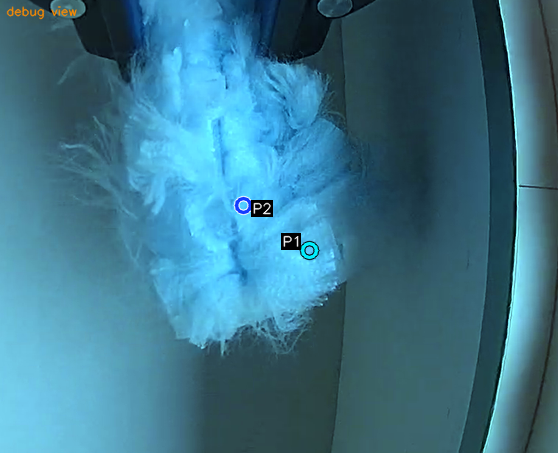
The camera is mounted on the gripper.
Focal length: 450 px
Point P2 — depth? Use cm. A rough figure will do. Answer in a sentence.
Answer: It's 9 centimetres away.
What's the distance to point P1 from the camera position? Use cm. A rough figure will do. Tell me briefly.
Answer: Looks like 9 centimetres.
